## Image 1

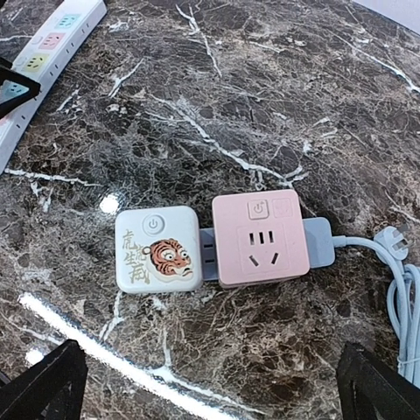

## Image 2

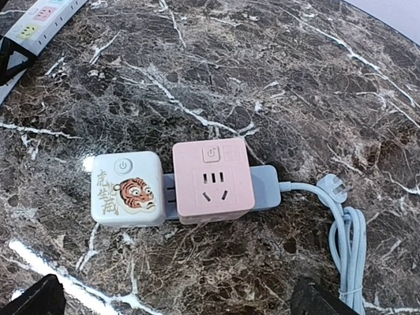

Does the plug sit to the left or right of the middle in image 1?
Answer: right
